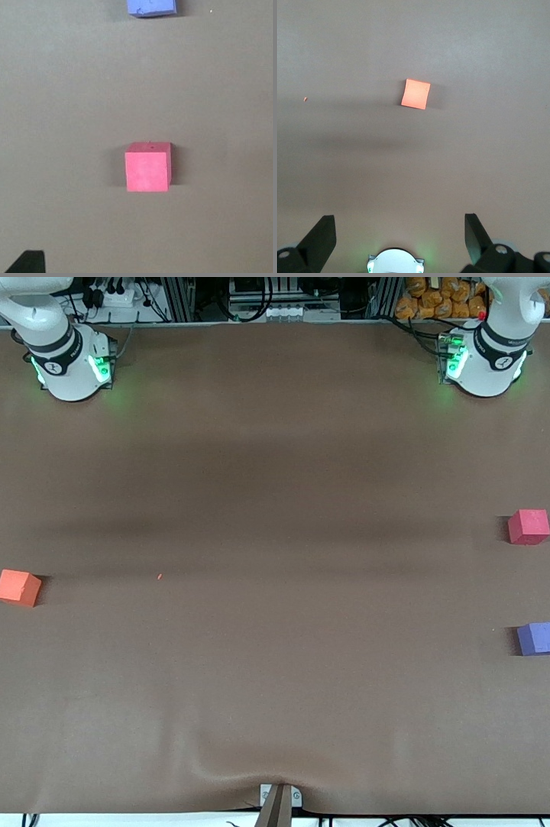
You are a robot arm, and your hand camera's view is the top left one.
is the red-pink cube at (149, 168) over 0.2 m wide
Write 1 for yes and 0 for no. 0
